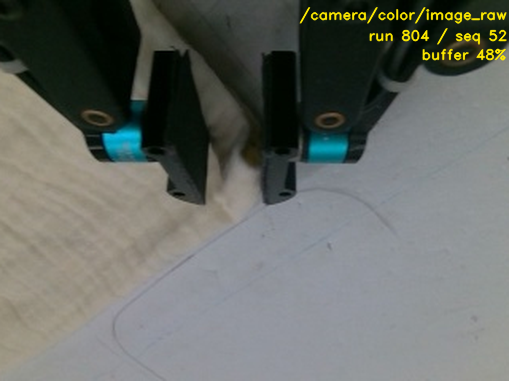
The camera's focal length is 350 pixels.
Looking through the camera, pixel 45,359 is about nineteen centimetres away.
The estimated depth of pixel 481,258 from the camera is thirteen centimetres.
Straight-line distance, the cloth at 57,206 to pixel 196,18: eight centimetres.
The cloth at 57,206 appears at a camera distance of twelve centimetres.
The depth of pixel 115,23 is six centimetres.
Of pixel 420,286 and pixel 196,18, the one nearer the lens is pixel 196,18.
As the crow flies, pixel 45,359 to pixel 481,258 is twenty-two centimetres.
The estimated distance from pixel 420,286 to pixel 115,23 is fourteen centimetres.
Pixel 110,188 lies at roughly eleven centimetres from the camera.
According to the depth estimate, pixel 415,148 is eleven centimetres from the camera.
